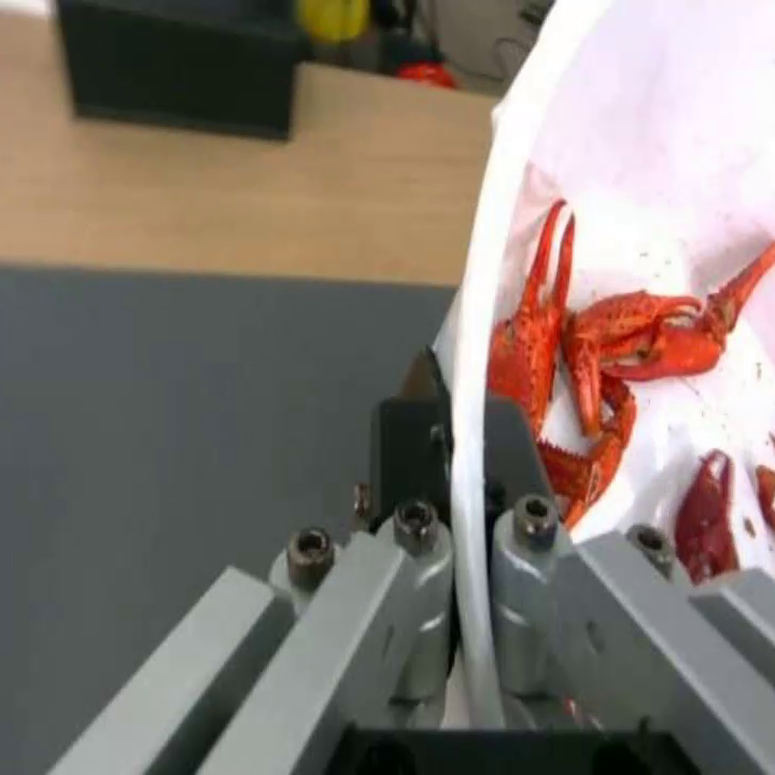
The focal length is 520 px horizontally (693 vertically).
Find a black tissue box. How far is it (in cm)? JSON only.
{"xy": [174, 62], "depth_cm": 45.4}
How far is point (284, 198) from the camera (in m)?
0.521
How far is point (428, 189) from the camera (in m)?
0.591
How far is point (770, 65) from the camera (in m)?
0.174
